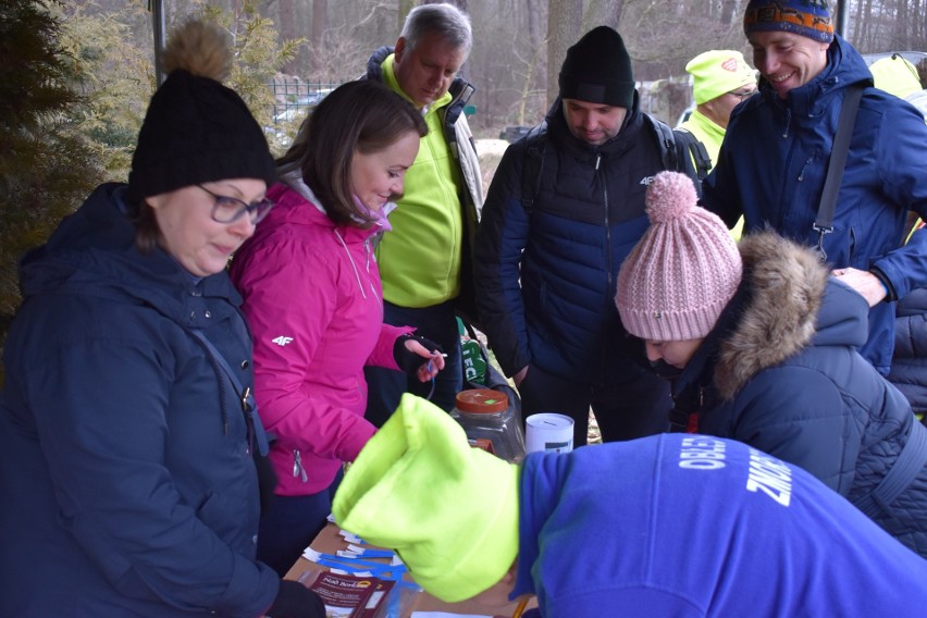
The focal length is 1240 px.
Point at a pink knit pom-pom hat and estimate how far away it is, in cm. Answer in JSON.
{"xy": [678, 266], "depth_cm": 221.5}
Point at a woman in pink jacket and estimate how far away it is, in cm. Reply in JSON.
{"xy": [326, 304], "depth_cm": 243.3}
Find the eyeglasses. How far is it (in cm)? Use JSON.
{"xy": [237, 208], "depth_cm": 211.4}
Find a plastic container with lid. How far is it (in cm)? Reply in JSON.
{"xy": [491, 422], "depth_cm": 294.6}
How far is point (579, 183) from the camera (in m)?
3.030
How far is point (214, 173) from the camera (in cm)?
207.4
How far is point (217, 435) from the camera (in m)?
2.146
